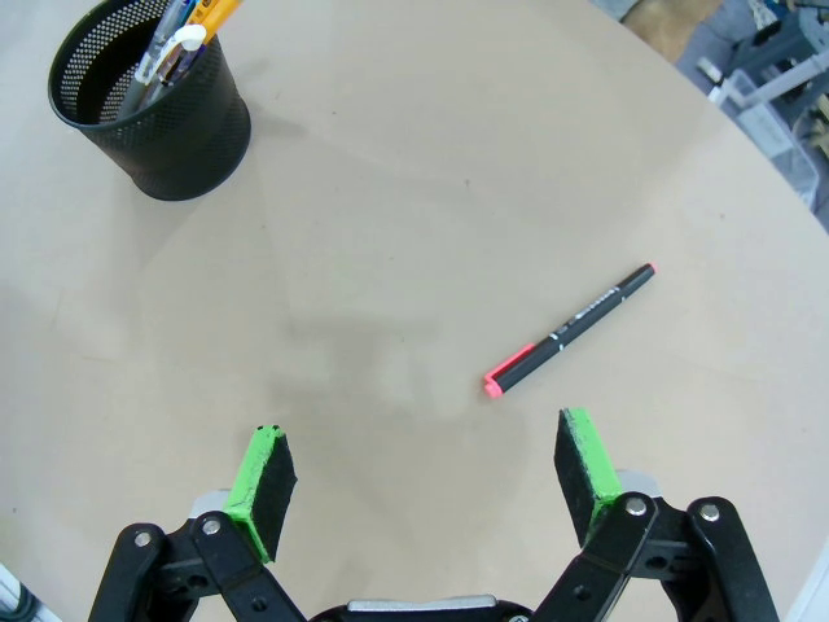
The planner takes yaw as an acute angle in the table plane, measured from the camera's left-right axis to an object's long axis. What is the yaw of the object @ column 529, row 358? 34°
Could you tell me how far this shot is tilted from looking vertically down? 10°
